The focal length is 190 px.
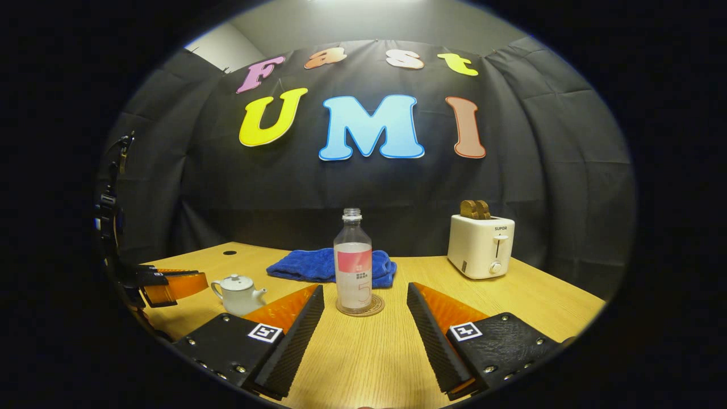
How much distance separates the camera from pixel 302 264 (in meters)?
0.420

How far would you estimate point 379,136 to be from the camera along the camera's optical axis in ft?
1.867

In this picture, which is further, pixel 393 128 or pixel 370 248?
pixel 393 128

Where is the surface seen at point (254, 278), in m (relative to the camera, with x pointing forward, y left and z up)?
(0.386, 0.293, -0.208)

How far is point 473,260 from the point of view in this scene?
351 mm

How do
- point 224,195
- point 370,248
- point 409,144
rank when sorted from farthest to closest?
1. point 224,195
2. point 409,144
3. point 370,248

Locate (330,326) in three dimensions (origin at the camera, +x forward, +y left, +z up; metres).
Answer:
(0.227, 0.055, -0.212)

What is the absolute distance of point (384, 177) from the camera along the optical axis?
1.917 ft

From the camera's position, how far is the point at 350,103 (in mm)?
569

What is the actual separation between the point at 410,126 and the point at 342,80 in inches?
14.98

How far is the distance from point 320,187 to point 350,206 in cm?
13.0

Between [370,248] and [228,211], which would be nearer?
[370,248]

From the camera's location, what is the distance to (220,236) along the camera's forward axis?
24.94 inches

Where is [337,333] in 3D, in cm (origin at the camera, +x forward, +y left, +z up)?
(21.0, 4.2, -21.2)

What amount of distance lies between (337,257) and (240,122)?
832mm

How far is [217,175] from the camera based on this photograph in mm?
623

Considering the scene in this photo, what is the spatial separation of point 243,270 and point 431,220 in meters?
0.634

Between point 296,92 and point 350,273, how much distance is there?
793 millimetres

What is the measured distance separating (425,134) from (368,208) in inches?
14.10

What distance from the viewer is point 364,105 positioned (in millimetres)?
569

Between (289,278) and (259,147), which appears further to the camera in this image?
(259,147)

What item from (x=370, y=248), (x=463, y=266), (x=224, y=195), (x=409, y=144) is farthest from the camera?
(x=224, y=195)

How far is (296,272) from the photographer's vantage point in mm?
397
